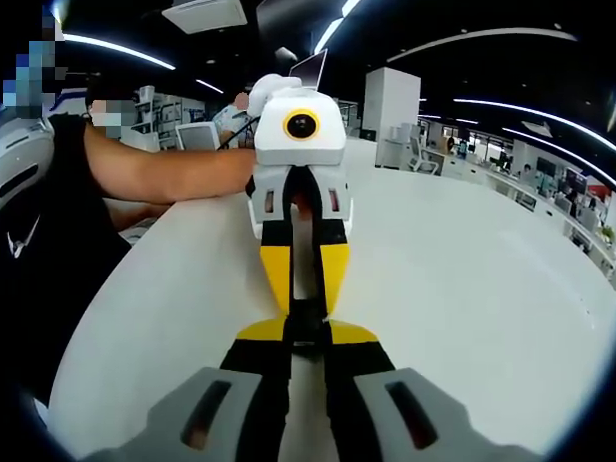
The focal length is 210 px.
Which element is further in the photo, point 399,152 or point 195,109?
point 195,109

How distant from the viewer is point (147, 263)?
17.4 cm

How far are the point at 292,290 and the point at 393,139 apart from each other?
457.5cm

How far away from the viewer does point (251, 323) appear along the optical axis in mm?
133

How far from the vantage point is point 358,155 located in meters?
2.002

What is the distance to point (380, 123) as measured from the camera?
406.3 centimetres

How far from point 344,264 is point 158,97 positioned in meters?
6.221

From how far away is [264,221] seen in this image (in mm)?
163

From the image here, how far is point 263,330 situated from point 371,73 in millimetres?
5792

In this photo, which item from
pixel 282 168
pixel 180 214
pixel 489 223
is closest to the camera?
pixel 282 168

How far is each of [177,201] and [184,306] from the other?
0.820ft

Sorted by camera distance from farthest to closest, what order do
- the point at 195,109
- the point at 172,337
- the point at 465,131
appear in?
the point at 195,109
the point at 465,131
the point at 172,337

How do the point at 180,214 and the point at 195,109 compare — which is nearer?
the point at 180,214

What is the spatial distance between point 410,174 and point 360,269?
0.584 metres

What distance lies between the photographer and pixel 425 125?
4.807 m

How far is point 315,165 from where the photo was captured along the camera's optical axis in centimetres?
18.0

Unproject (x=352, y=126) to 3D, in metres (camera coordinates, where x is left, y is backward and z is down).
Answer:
(-1.218, -5.186, -2.859)

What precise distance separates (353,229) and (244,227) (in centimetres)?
13.7

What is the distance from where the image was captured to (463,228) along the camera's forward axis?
0.290 metres

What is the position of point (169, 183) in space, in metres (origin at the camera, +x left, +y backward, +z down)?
(0.223, -0.281, -0.076)

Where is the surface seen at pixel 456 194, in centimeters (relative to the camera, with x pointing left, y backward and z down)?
(-42.8, -49.3, -10.5)

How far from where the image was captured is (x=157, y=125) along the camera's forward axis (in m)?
3.870
